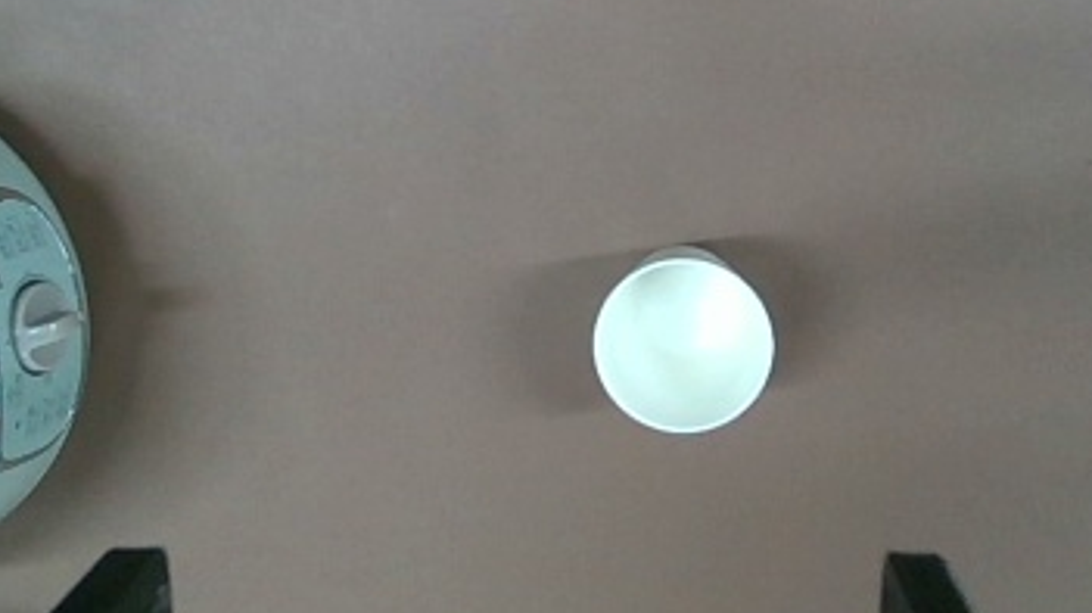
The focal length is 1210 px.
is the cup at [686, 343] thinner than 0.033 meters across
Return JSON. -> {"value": false}
